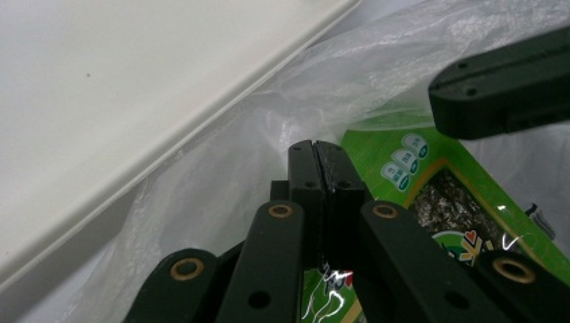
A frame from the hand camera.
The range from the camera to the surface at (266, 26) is 0.14 m.
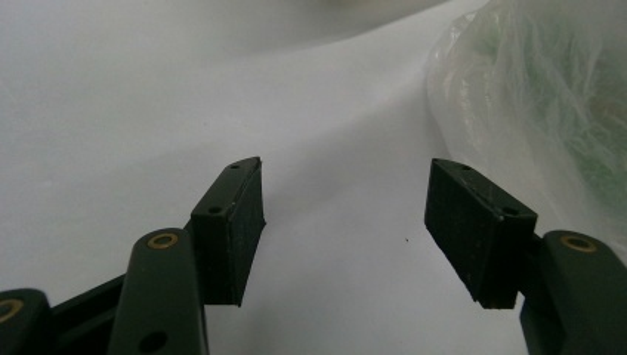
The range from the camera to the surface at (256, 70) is 0.15 m.
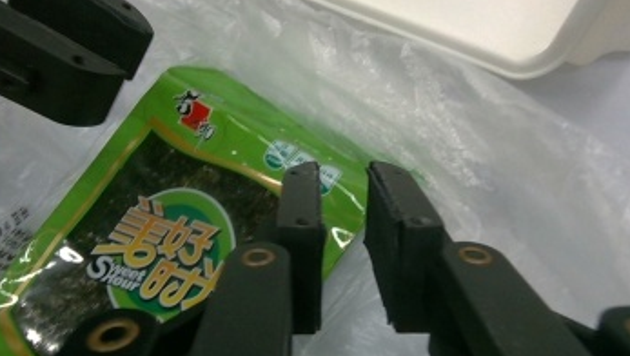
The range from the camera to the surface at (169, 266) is 0.14 m.
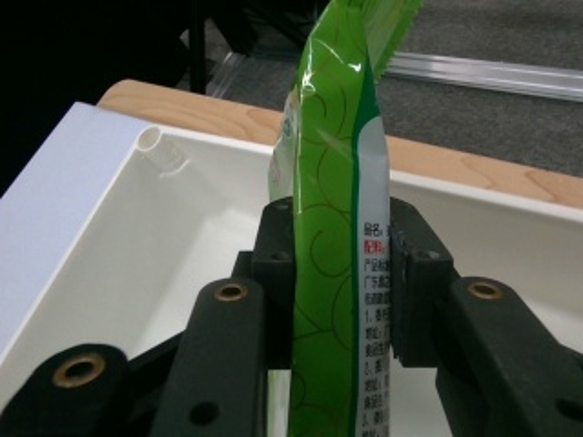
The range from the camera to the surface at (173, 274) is 0.28 m.
